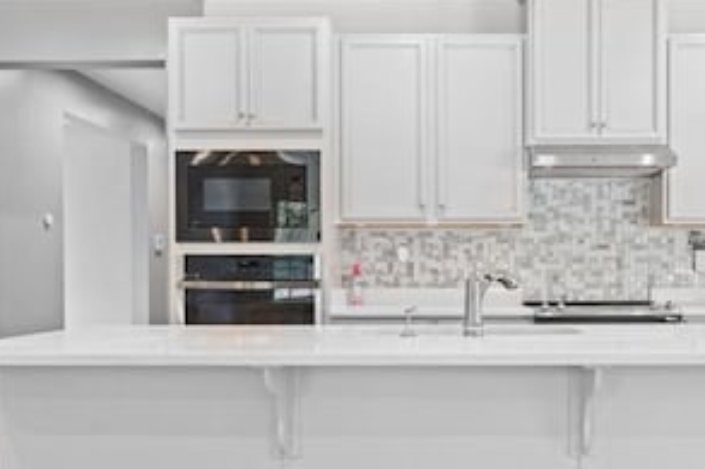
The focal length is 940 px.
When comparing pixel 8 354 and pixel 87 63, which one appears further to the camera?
pixel 87 63

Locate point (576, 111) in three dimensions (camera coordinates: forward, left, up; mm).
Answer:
(4931, -1187, 646)

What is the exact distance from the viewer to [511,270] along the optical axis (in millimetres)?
5404

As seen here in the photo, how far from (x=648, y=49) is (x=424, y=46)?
1.19m

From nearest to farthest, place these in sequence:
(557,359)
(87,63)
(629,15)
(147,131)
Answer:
(557,359) < (629,15) < (87,63) < (147,131)

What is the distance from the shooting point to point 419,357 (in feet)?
7.39

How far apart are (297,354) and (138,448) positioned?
56cm

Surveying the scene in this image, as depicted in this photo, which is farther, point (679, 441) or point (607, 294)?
point (607, 294)

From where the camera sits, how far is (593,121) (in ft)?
16.1

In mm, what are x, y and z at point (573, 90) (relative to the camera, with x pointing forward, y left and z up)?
(4940, -1175, 761)

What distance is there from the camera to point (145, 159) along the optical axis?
9.04m

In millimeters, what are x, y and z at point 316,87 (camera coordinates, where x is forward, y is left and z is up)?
(5022, 179, 763)

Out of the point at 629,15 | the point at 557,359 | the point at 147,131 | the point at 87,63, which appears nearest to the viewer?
the point at 557,359

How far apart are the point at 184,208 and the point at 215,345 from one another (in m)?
2.50

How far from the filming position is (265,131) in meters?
5.05

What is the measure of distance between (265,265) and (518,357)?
2.82 meters

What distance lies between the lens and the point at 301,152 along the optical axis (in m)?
4.97

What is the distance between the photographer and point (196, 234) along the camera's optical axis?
16.2 feet

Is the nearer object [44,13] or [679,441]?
[679,441]

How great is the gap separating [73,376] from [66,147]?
621 centimetres

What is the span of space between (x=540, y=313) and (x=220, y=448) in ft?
8.54

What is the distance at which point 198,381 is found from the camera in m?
2.51

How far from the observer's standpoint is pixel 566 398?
242cm
